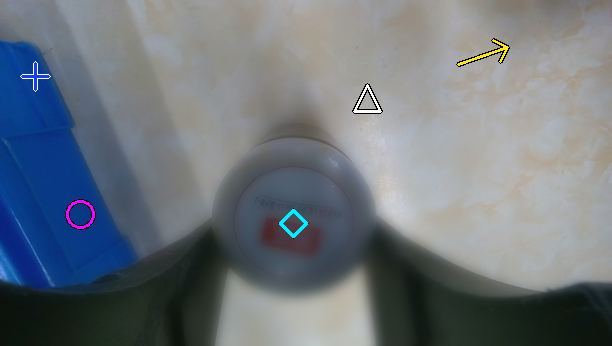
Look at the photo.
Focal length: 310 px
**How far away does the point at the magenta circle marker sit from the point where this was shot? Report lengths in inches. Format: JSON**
{"value_in": 7.1}

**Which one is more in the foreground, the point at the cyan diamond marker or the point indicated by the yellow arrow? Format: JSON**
{"value": "point at the cyan diamond marker"}

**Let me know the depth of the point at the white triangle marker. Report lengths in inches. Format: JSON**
{"value_in": 7.8}

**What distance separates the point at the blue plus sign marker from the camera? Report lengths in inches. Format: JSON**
{"value_in": 7.1}

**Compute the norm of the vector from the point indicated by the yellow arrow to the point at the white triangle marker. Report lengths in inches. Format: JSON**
{"value_in": 3.6}

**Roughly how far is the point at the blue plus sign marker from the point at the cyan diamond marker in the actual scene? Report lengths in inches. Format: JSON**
{"value_in": 7.2}

